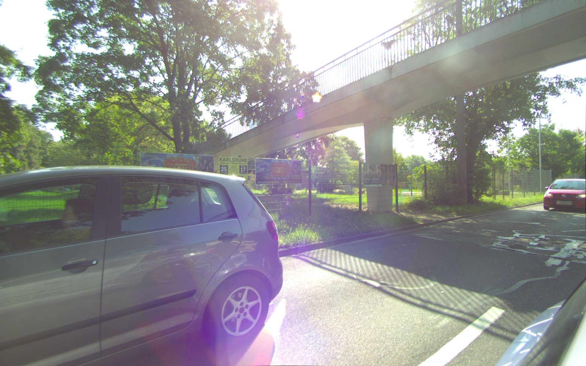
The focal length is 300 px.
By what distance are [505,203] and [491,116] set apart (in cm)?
413

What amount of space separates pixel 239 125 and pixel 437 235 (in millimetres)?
13403

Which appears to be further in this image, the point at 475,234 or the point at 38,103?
the point at 38,103

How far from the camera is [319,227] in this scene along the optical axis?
25.3 ft

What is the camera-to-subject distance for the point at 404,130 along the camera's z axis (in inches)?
846

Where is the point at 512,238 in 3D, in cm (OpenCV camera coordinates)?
(544, 138, 738)

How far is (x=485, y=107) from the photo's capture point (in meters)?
14.7

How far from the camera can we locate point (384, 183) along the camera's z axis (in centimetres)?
1196

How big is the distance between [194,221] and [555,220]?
39.9ft

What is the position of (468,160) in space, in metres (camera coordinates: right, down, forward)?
(8.73, -0.89, 14.73)

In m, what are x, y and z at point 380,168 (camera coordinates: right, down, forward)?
(3.57, -0.41, 11.81)

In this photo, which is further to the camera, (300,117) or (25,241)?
(300,117)

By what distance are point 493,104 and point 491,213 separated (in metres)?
6.28

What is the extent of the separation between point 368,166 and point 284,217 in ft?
13.9

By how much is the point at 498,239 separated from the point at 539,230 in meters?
2.41

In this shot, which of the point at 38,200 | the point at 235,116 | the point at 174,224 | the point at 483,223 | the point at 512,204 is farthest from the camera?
the point at 235,116

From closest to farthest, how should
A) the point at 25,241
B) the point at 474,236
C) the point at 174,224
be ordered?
the point at 25,241, the point at 174,224, the point at 474,236

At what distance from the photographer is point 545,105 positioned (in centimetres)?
1452

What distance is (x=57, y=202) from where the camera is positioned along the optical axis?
6.56 ft

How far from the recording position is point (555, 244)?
6.67m

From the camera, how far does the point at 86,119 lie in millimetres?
16279

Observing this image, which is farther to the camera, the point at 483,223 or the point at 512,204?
the point at 512,204

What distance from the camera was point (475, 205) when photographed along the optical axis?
44.6 feet
